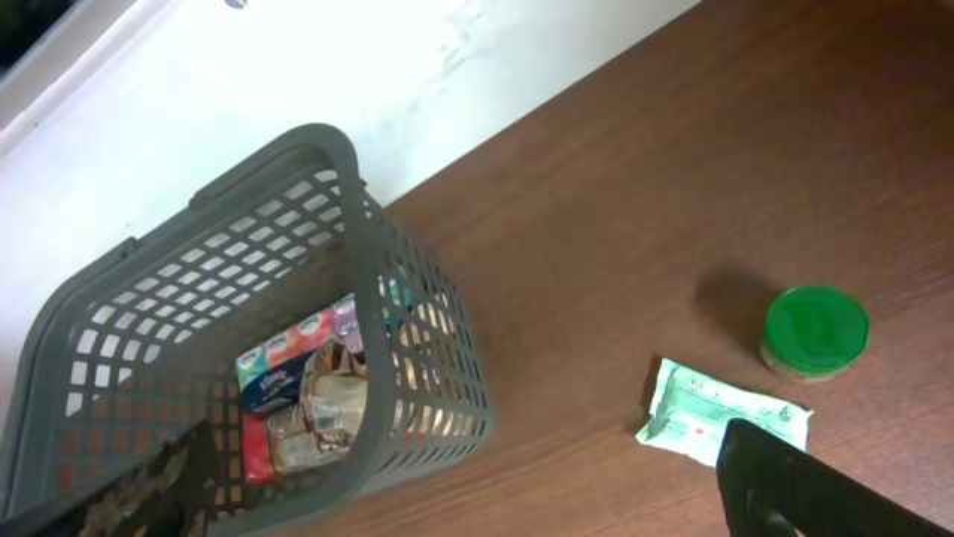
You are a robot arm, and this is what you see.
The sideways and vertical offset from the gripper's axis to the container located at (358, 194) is 3.4 in left and 1.1 in down.
